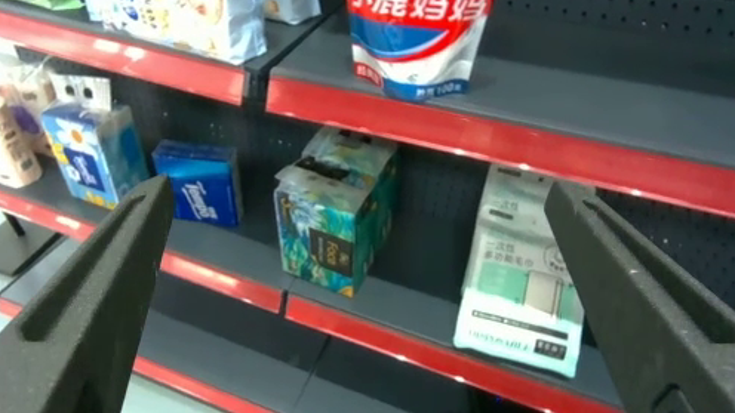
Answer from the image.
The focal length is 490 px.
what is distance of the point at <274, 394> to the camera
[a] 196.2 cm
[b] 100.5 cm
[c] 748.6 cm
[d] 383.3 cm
b
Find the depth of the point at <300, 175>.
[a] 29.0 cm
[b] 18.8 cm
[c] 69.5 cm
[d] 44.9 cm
c
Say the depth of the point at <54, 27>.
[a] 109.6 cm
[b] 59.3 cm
b
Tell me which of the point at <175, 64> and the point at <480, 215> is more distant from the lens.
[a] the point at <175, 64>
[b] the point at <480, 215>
b
